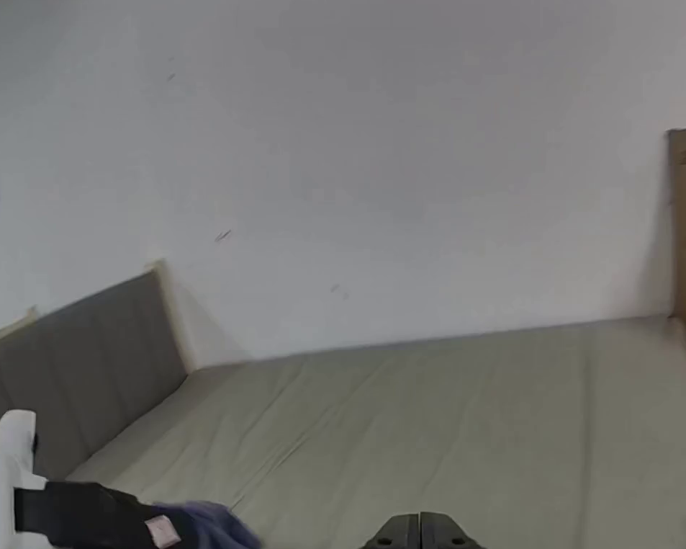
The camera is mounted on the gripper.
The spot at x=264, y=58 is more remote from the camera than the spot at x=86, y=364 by 142 mm.
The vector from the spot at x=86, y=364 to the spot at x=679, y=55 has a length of 1718 mm.
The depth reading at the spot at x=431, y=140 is 993 mm.
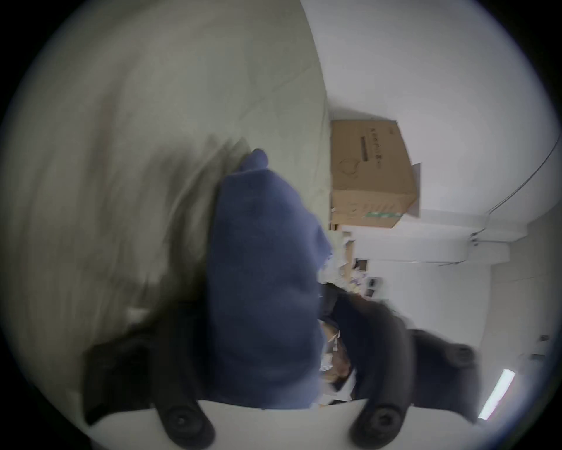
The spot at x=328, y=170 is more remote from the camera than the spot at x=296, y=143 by 456 mm.
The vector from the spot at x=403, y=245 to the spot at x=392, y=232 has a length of 374 mm.
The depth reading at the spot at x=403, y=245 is 2687 mm.
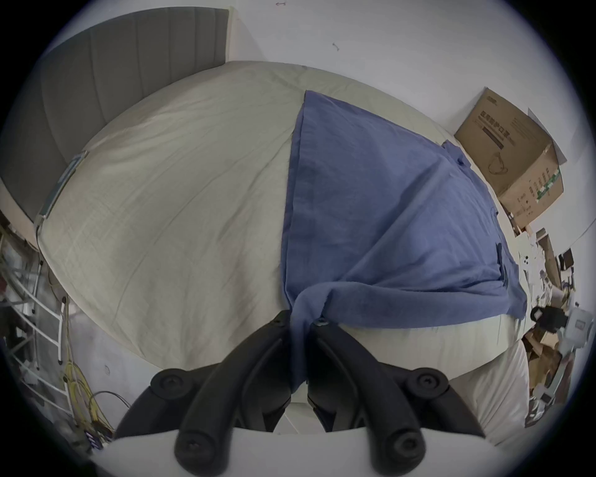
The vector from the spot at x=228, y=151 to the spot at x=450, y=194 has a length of 383 mm.
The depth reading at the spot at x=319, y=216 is 162 mm.
